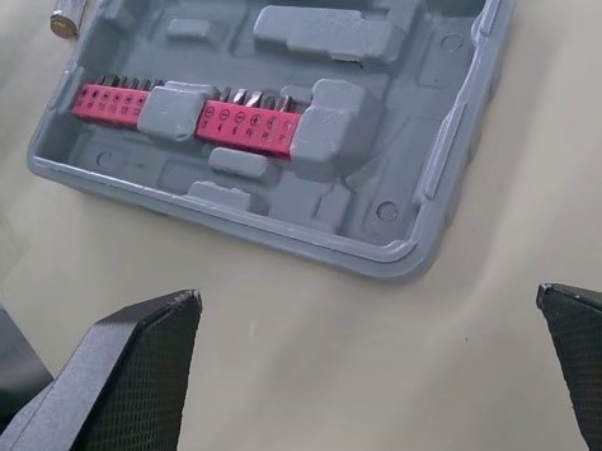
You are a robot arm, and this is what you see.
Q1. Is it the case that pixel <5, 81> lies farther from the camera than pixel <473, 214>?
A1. yes

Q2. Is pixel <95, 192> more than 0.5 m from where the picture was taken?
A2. no

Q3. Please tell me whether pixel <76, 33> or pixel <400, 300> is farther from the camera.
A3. pixel <76, 33>

